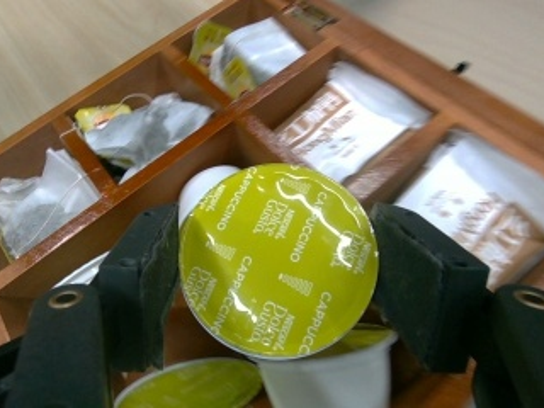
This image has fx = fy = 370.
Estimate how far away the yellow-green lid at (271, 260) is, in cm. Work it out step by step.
Actual span ~ 4.7 cm
Edge pixels: (181, 260), (376, 260)
Apparent span = 376 - 181 = 195 px
Distance = focal length * actual span / apparent span = 370 * 4.7 / 195 = 8.9 cm
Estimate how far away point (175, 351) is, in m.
0.128
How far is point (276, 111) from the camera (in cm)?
17.4
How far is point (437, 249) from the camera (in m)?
0.071
